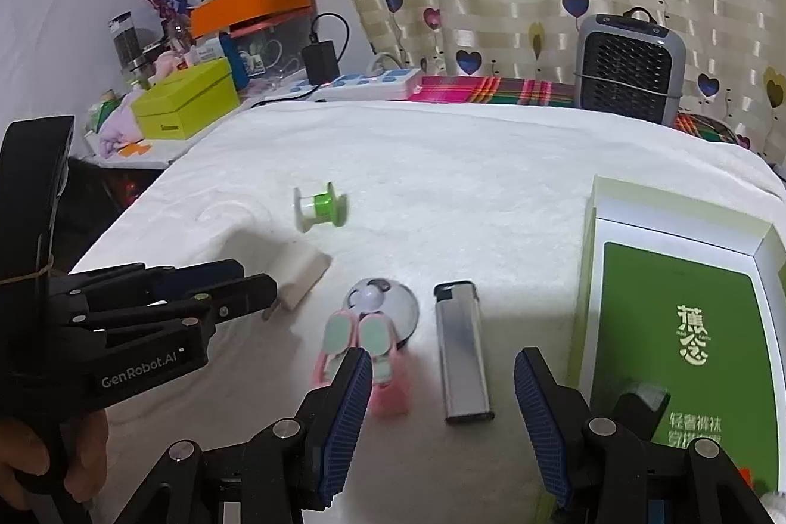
### Would a small pan to the right move the green box at pixel 192,97 closer to the edge of the picture?
Yes

### Should someone behind the camera, looking the same way, grab the green box at pixel 192,97 with their left or right hand if they want to reach across their body?
Right

